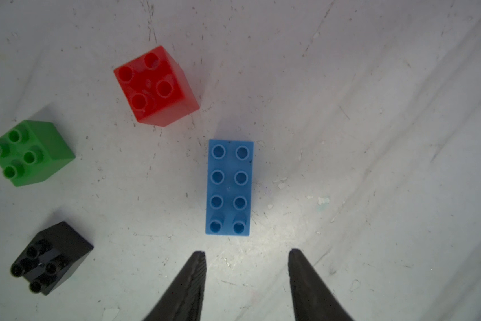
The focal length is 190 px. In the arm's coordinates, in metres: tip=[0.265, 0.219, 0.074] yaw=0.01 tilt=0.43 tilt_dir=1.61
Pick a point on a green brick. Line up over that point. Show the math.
Green brick: pixel (32, 151)
Where the gripper would land: (247, 227)
Error right in the image ≈ -0.147 m
Error up in the image ≈ 0.048 m
Image right, in the arm's axes = (cos(yaw), sin(yaw)) = (cos(0.01), sin(0.01)) = (1.000, 0.010)
Image up, in the arm's axes = (-sin(yaw), cos(yaw)) = (-0.010, 1.000)
Move = error right * image right + error up * image up = -0.147 * (1.000, 0.010) + 0.048 * (-0.010, 1.000) = (-0.147, 0.047) m
Target = tip + move = (0.265, 0.219) + (-0.147, 0.047) = (0.118, 0.266) m
Length of the move = sqrt((-0.147)^2 + 0.047^2) = 0.154 m
Lined up before the move (within 0.02 m)? 0.154 >= 0.02, so no
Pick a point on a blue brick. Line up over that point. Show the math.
Blue brick: pixel (231, 154)
Where the gripper would land: (247, 227)
Error right in the image ≈ -0.012 m
Error up in the image ≈ 0.048 m
Image right, in the arm's axes = (cos(yaw), sin(yaw)) = (cos(0.01), sin(0.01)) = (1.000, 0.010)
Image up, in the arm's axes = (-sin(yaw), cos(yaw)) = (-0.010, 1.000)
Move = error right * image right + error up * image up = -0.012 * (1.000, 0.010) + 0.048 * (-0.010, 1.000) = (-0.012, 0.048) m
Target = tip + move = (0.265, 0.219) + (-0.012, 0.048) = (0.253, 0.267) m
Length of the move = sqrt((-0.012)^2 + 0.048^2) = 0.049 m
Lined up before the move (within 0.02 m)? 0.049 >= 0.02, so no
